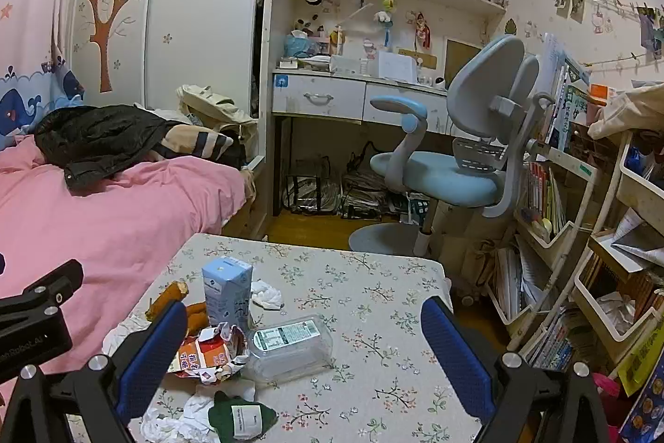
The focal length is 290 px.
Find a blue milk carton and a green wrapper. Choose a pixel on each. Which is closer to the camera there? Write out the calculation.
Blue milk carton: at (225, 289), depth ≈ 29.9 cm
Green wrapper: at (241, 417), depth ≈ 24.1 cm
Comparison: 24.1 < 29.9
Closer to the camera: green wrapper
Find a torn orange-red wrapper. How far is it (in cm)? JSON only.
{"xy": [207, 351], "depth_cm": 28.7}
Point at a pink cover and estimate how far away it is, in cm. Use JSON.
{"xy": [93, 216], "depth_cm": 50.1}
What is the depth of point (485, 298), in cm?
101.5
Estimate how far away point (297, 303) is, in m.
0.443
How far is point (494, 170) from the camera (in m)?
0.701
